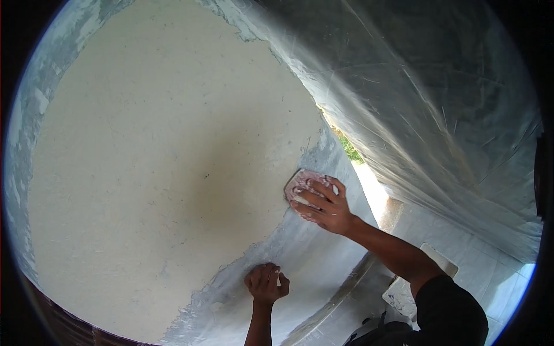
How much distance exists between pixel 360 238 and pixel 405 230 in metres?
1.162

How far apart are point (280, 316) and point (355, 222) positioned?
0.559 metres

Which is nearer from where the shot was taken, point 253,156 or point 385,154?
point 253,156

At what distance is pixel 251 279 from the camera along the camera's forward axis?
0.356 m

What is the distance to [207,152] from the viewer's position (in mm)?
254

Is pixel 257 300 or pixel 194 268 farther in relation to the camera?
pixel 257 300

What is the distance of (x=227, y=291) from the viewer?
14.35 inches

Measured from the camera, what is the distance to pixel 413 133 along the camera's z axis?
371mm

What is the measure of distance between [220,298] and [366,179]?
1.668m

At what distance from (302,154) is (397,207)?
1.324 meters

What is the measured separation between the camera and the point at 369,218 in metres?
0.665

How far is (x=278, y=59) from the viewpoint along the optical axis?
25.9 centimetres

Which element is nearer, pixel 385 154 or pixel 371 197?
pixel 385 154

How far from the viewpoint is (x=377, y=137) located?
0.532 meters

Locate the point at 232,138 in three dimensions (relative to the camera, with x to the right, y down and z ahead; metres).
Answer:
(-0.070, -0.060, 0.268)

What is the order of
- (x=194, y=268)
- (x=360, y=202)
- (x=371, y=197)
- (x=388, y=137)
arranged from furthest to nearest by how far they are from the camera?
(x=371, y=197)
(x=360, y=202)
(x=388, y=137)
(x=194, y=268)

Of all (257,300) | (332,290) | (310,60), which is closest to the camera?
(310,60)

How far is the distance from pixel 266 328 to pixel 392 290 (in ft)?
2.285

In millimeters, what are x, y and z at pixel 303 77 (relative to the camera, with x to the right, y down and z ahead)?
(74, -273, 423)

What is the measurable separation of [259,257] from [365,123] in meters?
0.486

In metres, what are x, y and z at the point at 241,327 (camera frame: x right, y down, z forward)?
(-0.126, 0.539, 0.453)

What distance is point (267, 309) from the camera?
37.3 cm

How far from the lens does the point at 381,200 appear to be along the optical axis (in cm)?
138.1
